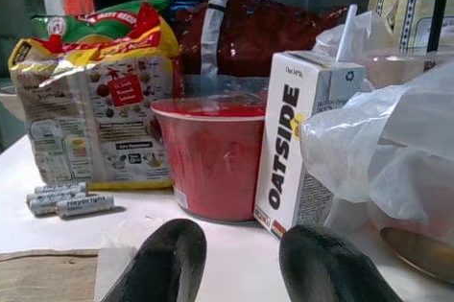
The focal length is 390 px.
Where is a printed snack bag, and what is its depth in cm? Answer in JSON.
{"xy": [87, 94], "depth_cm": 34.5}
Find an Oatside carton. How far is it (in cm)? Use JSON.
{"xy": [309, 84], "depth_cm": 21.5}
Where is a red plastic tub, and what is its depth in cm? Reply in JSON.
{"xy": [211, 134], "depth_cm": 27.6}
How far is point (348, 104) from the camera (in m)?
0.18
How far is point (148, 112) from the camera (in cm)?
34.8
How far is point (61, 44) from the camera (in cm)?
38.5
